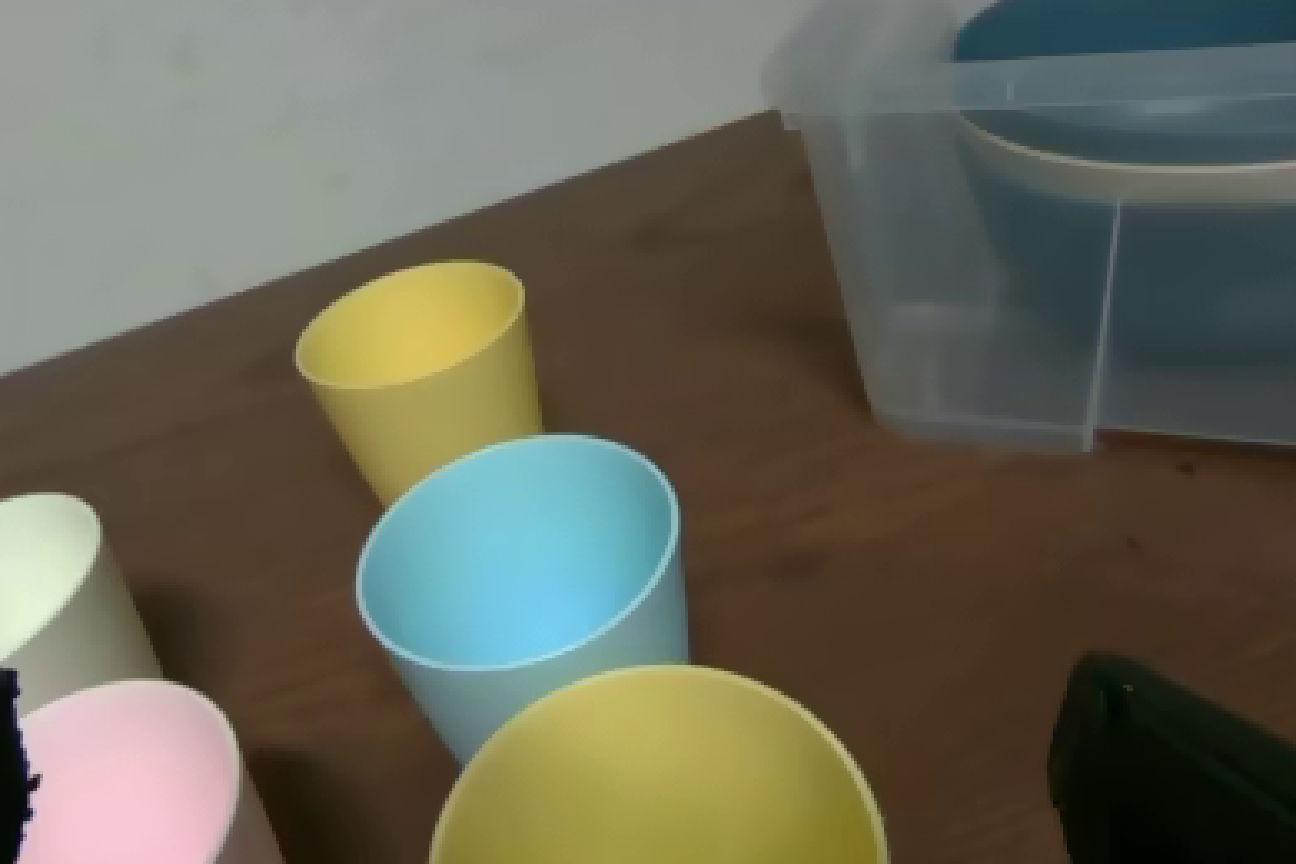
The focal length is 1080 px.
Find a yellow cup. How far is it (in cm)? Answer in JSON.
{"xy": [659, 809], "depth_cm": 21.4}
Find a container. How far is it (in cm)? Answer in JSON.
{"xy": [1168, 78], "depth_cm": 25.7}
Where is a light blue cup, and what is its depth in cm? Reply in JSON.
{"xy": [520, 583], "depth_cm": 29.6}
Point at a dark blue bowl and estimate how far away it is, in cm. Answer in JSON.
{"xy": [1234, 277], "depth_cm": 28.7}
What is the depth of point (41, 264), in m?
0.590
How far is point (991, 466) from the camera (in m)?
0.348
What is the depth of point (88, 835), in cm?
24.8
